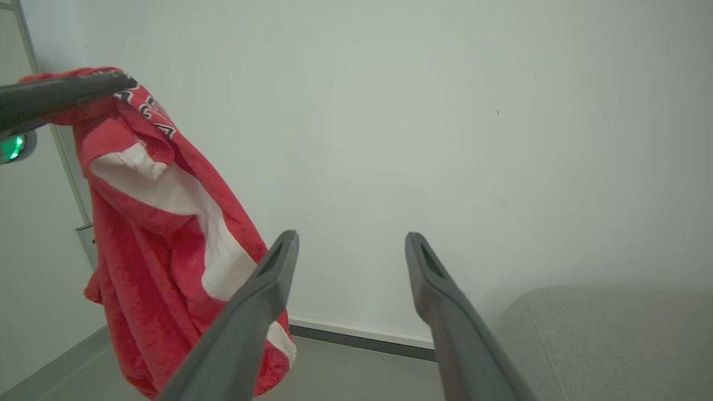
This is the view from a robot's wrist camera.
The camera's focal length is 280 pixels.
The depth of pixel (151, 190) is 6.6 inches.
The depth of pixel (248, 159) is 25.8 inches.
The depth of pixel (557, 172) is 18.6 inches.
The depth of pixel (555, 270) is 21.0 inches.
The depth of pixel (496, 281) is 22.8 inches.
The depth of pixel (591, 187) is 18.2 inches.
